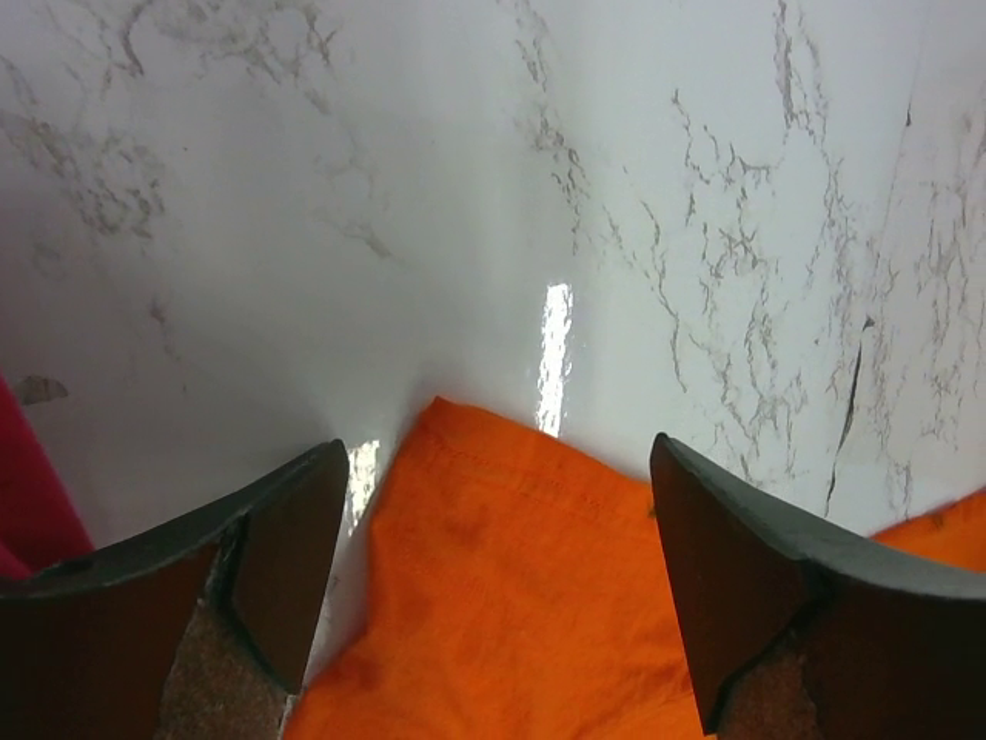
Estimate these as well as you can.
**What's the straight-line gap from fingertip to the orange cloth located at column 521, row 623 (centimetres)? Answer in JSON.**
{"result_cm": 8.0}

